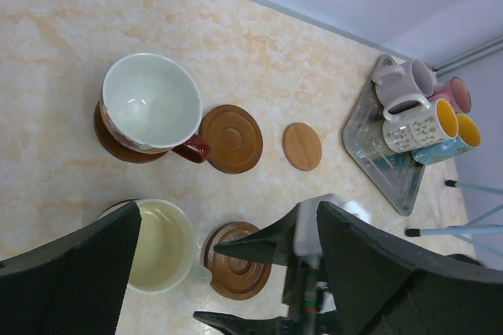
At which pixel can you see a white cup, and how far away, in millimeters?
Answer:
[149, 103], 403 millimeters
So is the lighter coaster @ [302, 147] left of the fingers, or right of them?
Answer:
Right
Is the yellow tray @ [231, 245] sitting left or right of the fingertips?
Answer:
Not found
